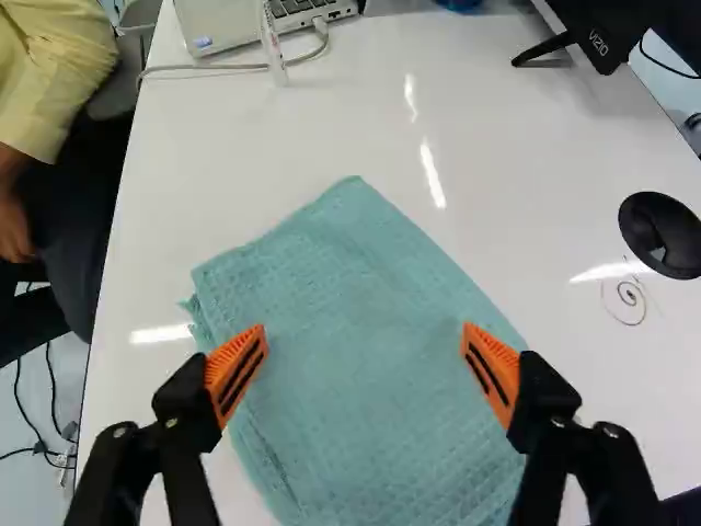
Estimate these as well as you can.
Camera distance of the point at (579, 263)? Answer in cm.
22.4 centimeters
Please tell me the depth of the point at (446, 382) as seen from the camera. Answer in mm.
181 millimeters
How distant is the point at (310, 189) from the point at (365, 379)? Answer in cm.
17.5 centimeters
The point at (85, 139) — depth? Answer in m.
0.449 meters
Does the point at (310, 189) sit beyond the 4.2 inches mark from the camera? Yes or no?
yes
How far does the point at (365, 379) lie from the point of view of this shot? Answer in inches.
7.2 inches
